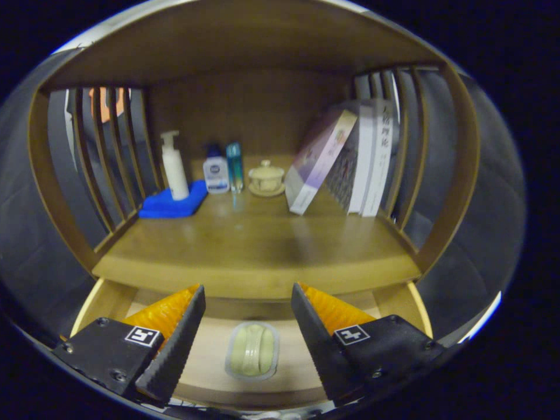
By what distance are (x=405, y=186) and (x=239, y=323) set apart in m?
0.377

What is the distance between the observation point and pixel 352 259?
25.4 cm

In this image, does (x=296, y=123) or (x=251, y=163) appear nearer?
(x=296, y=123)

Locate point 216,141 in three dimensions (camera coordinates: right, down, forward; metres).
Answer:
(-0.150, -0.195, 0.413)

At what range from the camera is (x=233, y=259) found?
25.1 centimetres

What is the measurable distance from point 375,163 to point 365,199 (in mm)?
84

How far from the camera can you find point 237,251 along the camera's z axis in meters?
0.268

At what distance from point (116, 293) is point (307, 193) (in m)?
0.413

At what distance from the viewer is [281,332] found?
0.231 meters

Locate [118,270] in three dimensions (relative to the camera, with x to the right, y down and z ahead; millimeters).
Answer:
(-246, 111, 194)

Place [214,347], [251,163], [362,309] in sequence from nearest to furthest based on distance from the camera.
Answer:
[214,347]
[362,309]
[251,163]

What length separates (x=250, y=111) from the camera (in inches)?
14.85

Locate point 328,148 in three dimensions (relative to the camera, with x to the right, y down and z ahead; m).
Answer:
(0.086, -0.118, 0.296)

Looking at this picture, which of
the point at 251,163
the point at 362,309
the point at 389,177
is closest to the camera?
the point at 362,309

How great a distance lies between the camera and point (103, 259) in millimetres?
202

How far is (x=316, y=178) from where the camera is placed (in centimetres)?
32.6

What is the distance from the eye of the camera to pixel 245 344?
195 mm

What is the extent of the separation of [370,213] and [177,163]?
1.428 ft

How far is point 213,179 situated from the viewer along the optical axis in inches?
16.84

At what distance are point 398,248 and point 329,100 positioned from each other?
1.300ft

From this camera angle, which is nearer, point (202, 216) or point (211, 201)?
point (202, 216)

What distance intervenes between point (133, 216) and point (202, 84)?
0.392 metres

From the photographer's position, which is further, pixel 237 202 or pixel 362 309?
pixel 237 202
